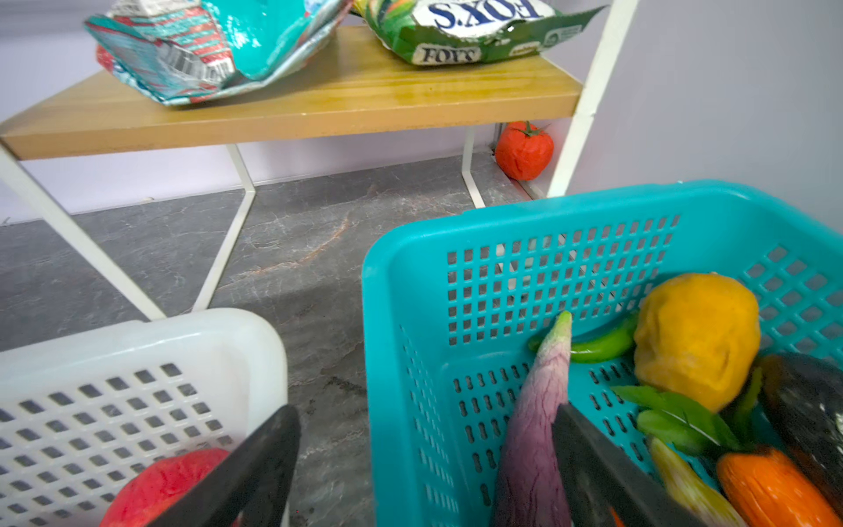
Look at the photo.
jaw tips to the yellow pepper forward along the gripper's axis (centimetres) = 7
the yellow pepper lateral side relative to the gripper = right
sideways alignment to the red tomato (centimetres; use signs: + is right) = 13
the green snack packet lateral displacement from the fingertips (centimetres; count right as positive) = 2
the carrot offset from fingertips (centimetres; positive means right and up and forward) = 17, -8, 2
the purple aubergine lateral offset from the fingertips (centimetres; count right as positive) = 7
